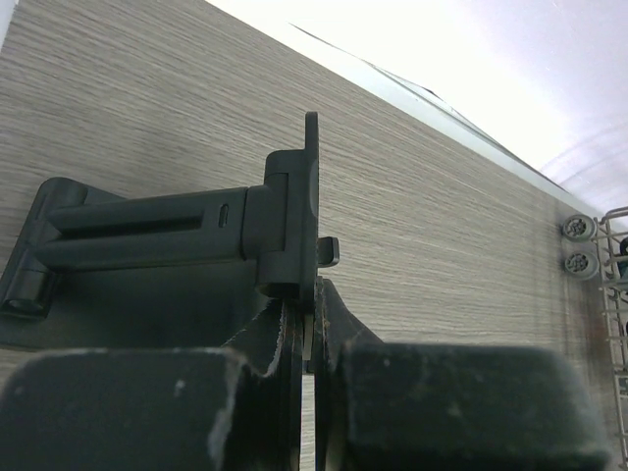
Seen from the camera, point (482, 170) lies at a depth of 15.8 inches.
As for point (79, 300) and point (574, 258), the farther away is point (574, 258).
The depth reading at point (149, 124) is 8.1 inches.
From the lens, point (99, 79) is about 7.6 inches away.
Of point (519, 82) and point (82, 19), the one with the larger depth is point (519, 82).
